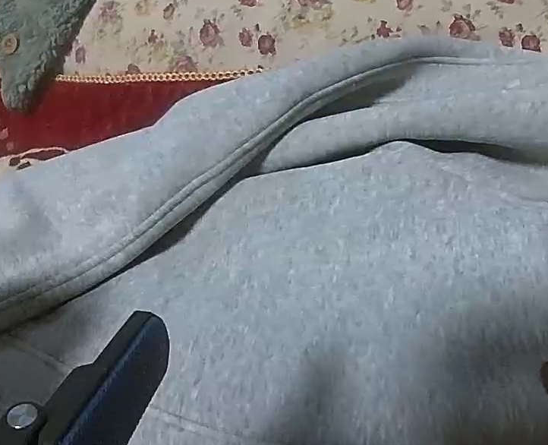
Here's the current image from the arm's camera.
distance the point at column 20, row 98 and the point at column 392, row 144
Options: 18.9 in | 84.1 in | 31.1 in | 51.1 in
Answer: 18.9 in
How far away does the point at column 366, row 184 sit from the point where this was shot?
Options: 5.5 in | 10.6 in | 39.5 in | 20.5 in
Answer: 10.6 in
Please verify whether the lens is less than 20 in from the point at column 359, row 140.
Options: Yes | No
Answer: Yes
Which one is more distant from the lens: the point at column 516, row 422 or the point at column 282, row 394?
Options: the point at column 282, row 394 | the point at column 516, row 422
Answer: the point at column 282, row 394
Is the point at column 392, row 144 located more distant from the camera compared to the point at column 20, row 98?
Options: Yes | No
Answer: No
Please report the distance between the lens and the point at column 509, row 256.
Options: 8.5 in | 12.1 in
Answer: 8.5 in
